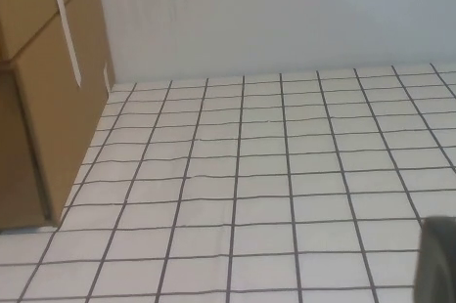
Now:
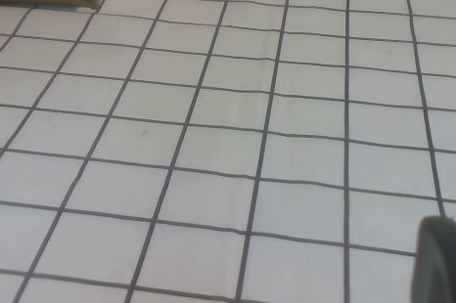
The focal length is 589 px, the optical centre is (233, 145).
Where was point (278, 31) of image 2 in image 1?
[229, 225]
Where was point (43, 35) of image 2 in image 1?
[7, 261]
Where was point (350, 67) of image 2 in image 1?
[299, 253]
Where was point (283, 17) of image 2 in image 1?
[233, 210]
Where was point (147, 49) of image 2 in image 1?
[107, 261]
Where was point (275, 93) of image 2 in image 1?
[231, 290]
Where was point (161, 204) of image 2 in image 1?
out of view
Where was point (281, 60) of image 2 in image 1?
[234, 254]
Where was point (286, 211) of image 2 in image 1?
out of view
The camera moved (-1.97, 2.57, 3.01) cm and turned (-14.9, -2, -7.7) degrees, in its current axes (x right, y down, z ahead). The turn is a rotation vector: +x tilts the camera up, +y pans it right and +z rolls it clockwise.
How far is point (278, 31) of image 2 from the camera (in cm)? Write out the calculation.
Match in image 1: (229, 225)
Lens distortion: small
Corrected for the turn = (229, 225) rotated by (14.9, 2, 7.7) degrees = (249, 72)
Disparity in y = 72 − 31 = 41 px
Pixels from centre = 72 − 145 = -73 px
Depth = (focal length × move down − pixels from centre × move ahead) ÷ disparity = (589 × 2.57 − (-73) × 3.01) ÷ 41 = (1513.73 − (-219.73)) ÷ 41 = 1733.46 ÷ 41 = 42.3 cm
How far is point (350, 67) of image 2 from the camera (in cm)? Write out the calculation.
Match in image 1: (299, 253)
Lens distortion: small
Corrected for the turn = (299, 253) rotated by (14.9, 2, 7.7) degrees = (314, 108)
Disparity in y = 108 − 67 = 41 px
Pixels from centre = 108 − 145 = -37 px
Depth = (focal length × move down − pixels from centre × move ahead) ÷ disparity = (589 × 2.57 − (-37) × 3.01) ÷ 41 = (1513.73 − (-111.37)) ÷ 41 = 1625.1 ÷ 41 = 39.6 cm
